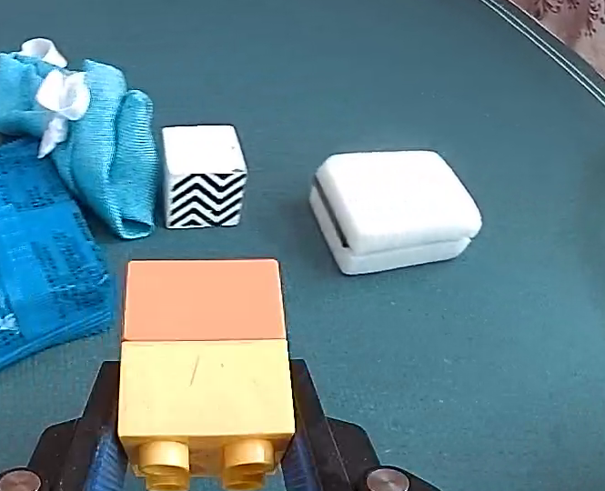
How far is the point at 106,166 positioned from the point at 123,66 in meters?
0.14

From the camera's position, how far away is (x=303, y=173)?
10.43 inches

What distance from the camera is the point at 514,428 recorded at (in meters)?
0.19

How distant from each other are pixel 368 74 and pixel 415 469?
25.1cm

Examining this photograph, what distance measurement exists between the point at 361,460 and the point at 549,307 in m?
0.18

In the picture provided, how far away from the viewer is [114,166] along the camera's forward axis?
196 mm

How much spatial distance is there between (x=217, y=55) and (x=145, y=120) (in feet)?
0.50

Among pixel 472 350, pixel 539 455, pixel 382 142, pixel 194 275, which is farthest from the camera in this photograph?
pixel 382 142

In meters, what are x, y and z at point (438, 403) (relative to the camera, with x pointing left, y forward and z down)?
(-0.050, 0.193, 0.056)

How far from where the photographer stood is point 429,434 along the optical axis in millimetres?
183

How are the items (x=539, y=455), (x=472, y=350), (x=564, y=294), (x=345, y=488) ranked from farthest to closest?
(x=564, y=294) > (x=472, y=350) > (x=539, y=455) > (x=345, y=488)

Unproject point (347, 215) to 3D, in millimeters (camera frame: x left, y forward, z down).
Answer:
(-17, 212, -11)

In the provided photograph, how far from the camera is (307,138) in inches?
11.22

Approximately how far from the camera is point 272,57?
338 millimetres

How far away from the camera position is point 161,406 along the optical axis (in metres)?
0.09

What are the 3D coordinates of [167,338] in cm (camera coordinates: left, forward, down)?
(2.5, 10.2, 1.8)

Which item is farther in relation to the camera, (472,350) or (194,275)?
(472,350)

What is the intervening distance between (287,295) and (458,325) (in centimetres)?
7.0

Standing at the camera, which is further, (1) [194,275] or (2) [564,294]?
(2) [564,294]

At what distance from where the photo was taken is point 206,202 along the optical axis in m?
0.22

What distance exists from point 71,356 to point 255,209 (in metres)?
0.10

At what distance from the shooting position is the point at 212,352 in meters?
0.10

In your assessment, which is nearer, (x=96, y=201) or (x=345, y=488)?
(x=345, y=488)
